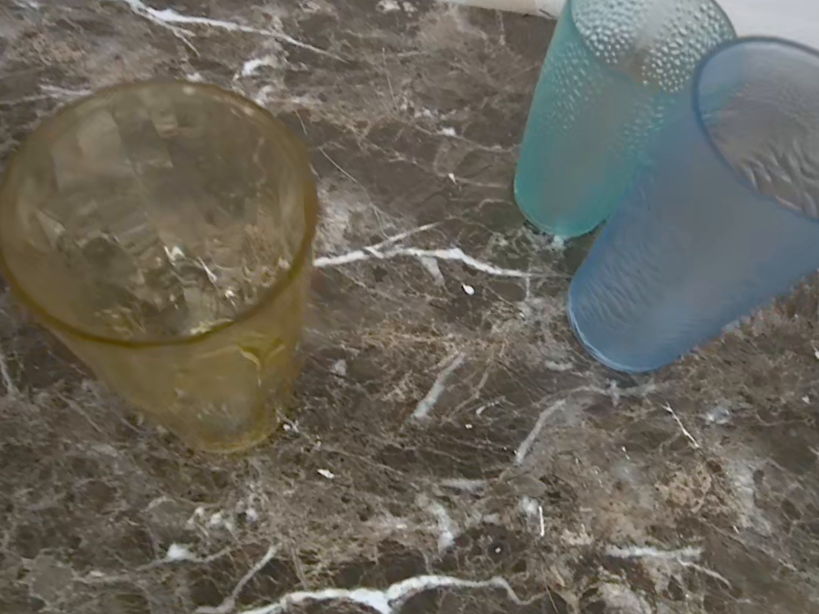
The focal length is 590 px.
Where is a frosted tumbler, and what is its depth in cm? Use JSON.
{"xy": [777, 172], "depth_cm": 24.6}
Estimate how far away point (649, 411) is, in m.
0.310
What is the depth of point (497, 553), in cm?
27.0
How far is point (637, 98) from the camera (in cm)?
24.8
